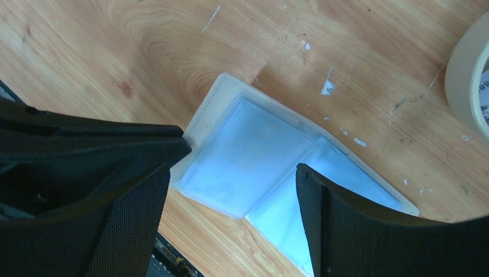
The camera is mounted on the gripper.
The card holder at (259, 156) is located 2.6 cm from the end effector's fingertips.
